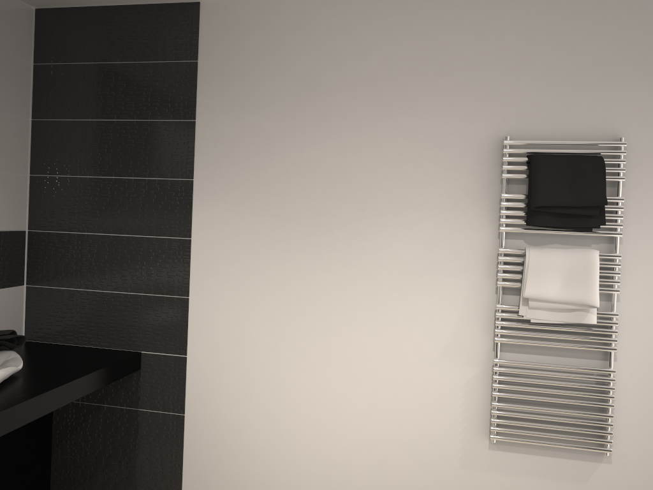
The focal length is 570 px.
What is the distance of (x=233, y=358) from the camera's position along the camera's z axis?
8.68 ft

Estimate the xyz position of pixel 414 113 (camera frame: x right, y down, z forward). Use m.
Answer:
(0.39, -0.49, 2.46)

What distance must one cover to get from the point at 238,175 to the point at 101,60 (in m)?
0.91

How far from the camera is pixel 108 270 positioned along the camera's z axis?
277 centimetres

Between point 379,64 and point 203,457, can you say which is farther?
point 203,457

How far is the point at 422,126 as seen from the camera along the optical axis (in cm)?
246

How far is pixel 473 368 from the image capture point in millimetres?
2421

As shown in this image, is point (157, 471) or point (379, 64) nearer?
point (379, 64)

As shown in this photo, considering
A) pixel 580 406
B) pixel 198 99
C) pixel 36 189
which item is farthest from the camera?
pixel 36 189

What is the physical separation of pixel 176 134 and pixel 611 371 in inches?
85.2

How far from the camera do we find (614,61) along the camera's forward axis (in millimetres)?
2301

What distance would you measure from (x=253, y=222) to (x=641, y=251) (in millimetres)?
1649

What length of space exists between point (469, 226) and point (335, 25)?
1.07m

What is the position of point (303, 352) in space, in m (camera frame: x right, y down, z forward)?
(-0.11, 0.57, 2.58)

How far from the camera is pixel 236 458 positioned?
264cm

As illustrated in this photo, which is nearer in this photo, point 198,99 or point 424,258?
point 424,258

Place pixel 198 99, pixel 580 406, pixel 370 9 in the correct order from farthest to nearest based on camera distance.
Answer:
1. pixel 198 99
2. pixel 370 9
3. pixel 580 406

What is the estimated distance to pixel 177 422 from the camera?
8.86 feet

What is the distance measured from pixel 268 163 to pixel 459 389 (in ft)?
4.30

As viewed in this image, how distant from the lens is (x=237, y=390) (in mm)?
2640

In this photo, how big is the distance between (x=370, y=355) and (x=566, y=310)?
84 centimetres

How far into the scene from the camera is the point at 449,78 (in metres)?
2.43

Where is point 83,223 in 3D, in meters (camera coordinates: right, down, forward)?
(-1.20, -0.01, 2.80)
